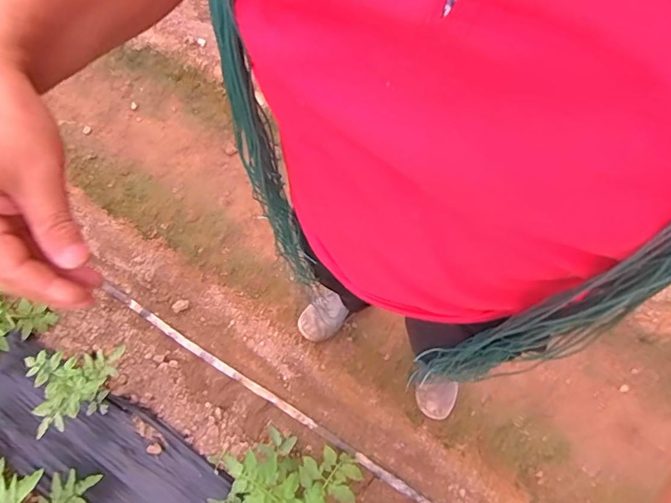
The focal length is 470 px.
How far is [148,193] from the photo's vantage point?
1.385 metres

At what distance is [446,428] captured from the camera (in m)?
1.200

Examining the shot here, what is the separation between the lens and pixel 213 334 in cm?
119.3

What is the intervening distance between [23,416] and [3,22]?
1.268m

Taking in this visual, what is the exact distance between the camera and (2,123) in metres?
0.247

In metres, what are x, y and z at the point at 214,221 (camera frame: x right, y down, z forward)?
(-0.359, -0.087, 1.369)

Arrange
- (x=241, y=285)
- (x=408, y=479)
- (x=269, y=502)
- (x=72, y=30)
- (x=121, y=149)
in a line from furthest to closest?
(x=121, y=149), (x=241, y=285), (x=408, y=479), (x=269, y=502), (x=72, y=30)

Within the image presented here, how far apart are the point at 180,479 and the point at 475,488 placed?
2.336 ft

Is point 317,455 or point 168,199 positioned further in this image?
point 168,199

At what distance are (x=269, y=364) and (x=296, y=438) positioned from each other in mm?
187

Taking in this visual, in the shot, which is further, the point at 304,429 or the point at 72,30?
the point at 304,429

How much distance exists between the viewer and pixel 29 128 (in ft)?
0.837

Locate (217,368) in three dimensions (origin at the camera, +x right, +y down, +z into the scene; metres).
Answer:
(-0.298, 0.295, 1.166)

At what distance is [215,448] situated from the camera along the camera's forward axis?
1154 millimetres

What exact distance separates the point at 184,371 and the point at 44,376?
1.051 feet

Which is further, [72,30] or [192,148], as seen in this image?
[192,148]

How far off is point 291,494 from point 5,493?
0.581m

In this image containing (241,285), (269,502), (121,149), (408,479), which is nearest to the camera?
(269,502)

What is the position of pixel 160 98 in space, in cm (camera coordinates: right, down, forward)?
(-56.5, -49.1, 147.6)

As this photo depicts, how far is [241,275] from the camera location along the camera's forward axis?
1.317 meters

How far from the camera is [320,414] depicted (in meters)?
1.134

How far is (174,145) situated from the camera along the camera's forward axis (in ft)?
4.766

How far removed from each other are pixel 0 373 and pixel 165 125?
87.6 centimetres
